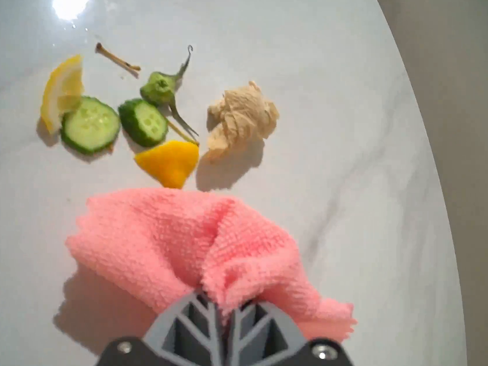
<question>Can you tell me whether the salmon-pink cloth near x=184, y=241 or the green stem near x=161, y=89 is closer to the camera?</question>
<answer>Comparing the salmon-pink cloth near x=184, y=241 and the green stem near x=161, y=89, the smaller distance from the camera belongs to the salmon-pink cloth.</answer>
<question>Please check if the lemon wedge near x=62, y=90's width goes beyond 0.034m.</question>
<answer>No.</answer>
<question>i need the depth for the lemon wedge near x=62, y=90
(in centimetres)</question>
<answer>The estimated depth of the lemon wedge near x=62, y=90 from the camera is 12.0cm.</answer>
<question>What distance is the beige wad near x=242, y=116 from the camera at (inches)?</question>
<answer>The camera is separated from the beige wad near x=242, y=116 by 6.8in.</answer>
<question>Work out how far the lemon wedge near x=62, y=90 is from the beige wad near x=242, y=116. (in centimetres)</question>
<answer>Between the lemon wedge near x=62, y=90 and the beige wad near x=242, y=116, the distance is 10.0cm.</answer>
